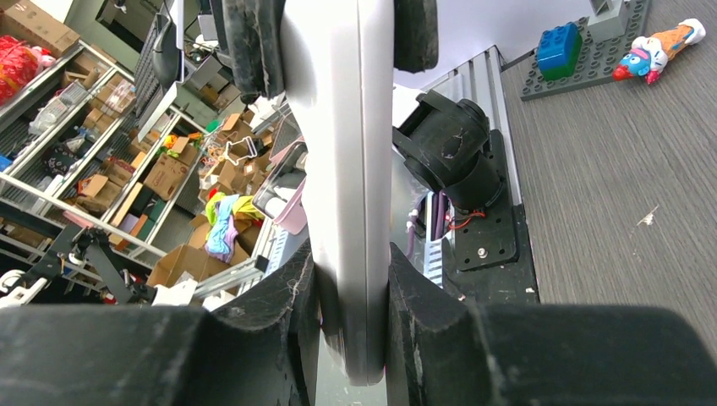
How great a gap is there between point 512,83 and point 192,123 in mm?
4235

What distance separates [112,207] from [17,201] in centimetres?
65.9

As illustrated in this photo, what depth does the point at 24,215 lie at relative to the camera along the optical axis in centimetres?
293.4

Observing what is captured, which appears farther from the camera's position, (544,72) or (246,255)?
(246,255)

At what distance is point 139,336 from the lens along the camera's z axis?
3.2 centimetres

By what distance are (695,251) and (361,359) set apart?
304 mm

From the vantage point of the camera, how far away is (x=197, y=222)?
11.473 ft

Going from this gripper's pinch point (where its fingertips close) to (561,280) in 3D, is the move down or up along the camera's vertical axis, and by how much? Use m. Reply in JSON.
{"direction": "down", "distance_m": 0.053}

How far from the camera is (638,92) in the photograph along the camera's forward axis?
1.252 feet

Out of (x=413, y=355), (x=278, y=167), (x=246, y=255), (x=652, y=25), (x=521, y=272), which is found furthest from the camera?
(x=246, y=255)

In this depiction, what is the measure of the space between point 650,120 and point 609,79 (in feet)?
0.263

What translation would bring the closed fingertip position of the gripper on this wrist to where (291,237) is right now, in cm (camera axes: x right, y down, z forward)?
(-13.5, 4.9, 58.1)

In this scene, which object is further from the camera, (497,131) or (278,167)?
(278,167)

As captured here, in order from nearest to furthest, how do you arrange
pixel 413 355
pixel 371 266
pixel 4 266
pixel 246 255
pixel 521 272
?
pixel 413 355
pixel 371 266
pixel 521 272
pixel 246 255
pixel 4 266

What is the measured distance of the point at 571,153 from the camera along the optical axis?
398mm

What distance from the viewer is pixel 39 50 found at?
320.5cm

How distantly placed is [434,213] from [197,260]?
2.292m

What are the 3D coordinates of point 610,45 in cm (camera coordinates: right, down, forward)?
(29.7, -18.9, 43.0)

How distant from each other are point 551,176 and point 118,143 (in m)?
4.101

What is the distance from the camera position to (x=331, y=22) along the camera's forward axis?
0.217 ft

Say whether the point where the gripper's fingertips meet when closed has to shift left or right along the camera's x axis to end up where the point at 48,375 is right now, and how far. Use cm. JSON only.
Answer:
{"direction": "left", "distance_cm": 2.3}

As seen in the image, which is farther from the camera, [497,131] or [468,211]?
[497,131]

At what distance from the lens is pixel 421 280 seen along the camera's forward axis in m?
0.098

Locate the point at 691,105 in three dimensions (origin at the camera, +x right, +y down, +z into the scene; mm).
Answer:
(308, -92, 337)

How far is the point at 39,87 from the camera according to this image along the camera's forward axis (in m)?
3.201

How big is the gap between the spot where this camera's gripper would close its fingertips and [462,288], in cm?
28.1

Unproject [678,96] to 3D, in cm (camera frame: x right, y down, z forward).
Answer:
(30.8, -10.5, 35.1)
